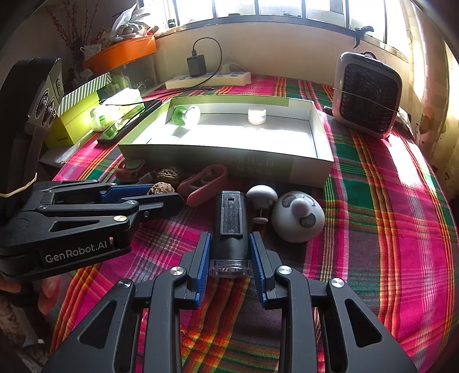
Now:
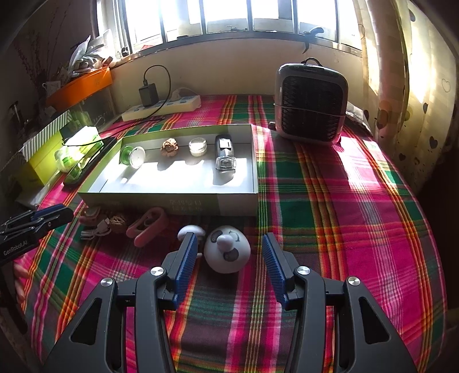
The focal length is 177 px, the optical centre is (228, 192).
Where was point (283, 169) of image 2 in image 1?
[342, 150]
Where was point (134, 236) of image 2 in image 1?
[188, 193]
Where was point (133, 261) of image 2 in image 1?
[182, 222]
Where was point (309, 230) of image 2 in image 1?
[370, 211]
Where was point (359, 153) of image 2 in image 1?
[404, 152]
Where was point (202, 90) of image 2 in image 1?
[251, 68]
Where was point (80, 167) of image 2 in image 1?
[117, 127]
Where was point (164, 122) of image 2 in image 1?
[215, 92]
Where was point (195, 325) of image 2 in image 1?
[255, 301]
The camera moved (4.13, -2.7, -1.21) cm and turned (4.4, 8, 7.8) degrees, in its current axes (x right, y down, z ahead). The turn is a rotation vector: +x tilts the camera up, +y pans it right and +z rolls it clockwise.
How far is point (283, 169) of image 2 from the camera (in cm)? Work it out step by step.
In image 1: (342, 150)
Lens distortion: too large to triangulate
Depth by eye ≈ 23.1 cm
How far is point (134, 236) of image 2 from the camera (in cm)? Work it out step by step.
In image 1: (188, 193)
Lens distortion: too large to triangulate
Depth by eye ≈ 16.2 cm
